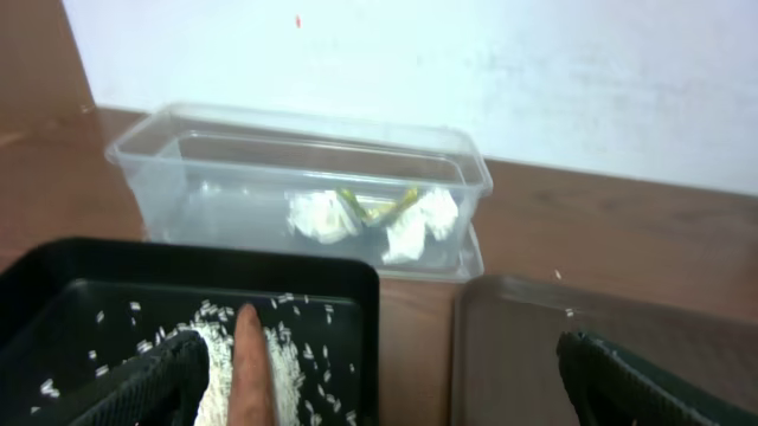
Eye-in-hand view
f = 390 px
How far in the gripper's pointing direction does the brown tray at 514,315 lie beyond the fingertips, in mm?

approximately 195 mm

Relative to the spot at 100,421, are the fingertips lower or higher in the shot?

higher

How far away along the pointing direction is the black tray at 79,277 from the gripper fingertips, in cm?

approximately 19.0 cm

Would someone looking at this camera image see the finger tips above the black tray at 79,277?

no

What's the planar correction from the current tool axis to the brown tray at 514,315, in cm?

right: 11.7 cm, down: 15.9 cm

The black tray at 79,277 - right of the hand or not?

no

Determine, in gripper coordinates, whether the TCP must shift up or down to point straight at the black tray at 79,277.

down

